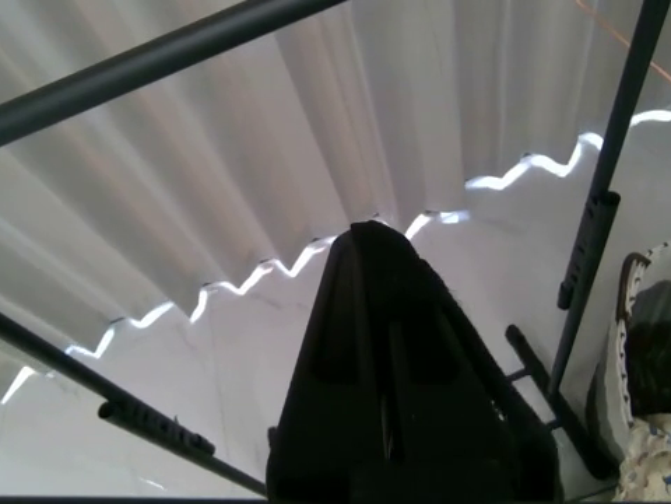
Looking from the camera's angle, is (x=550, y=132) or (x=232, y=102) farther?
(x=550, y=132)

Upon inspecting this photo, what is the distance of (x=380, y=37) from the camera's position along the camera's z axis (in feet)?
3.334

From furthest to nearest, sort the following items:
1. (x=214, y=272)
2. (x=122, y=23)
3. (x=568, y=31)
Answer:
1. (x=214, y=272)
2. (x=568, y=31)
3. (x=122, y=23)

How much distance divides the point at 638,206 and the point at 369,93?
3.116 ft

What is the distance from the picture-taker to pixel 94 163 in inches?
41.42

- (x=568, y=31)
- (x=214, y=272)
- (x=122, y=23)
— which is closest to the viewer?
(x=122, y=23)

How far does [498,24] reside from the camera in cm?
110.4

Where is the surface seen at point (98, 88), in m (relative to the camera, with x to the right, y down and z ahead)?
(-0.150, -0.103, 0.282)

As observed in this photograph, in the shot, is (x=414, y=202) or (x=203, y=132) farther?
(x=414, y=202)

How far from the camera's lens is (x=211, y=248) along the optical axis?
1.419m

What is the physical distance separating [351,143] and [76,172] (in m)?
0.695

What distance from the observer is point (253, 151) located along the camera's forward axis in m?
1.173

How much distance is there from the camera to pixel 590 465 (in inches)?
41.08

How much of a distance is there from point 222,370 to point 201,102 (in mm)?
824

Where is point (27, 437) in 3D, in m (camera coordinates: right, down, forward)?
(-1.007, 0.606, 1.443)

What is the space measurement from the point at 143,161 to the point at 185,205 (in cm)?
19.3

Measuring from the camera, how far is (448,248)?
1483 millimetres

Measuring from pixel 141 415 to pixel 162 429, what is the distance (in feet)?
0.212

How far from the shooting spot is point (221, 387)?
1.390 m

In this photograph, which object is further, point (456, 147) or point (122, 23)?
point (456, 147)

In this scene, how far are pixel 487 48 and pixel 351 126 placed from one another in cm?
39.0

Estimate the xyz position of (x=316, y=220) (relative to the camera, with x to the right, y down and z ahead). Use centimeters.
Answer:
(-6.3, -10.2, 149.5)

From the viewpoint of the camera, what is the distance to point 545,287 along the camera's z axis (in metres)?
1.345
